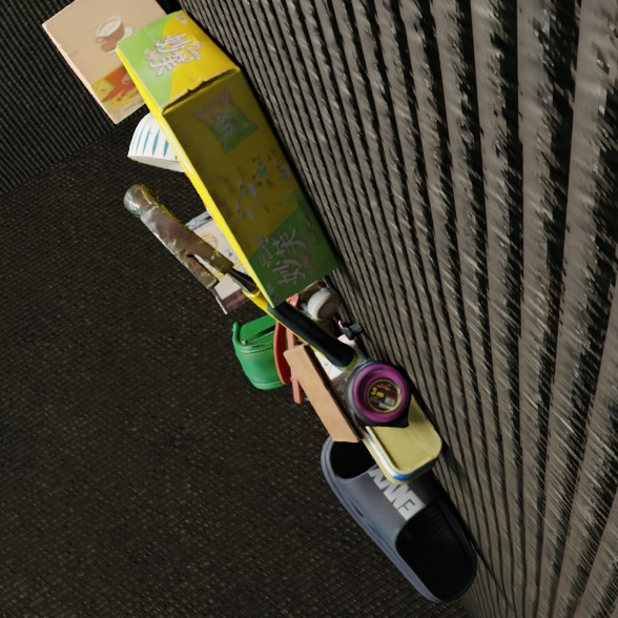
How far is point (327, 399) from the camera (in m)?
0.893
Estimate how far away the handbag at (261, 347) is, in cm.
124.5
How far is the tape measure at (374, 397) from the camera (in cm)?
82.7
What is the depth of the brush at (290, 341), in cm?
113.8
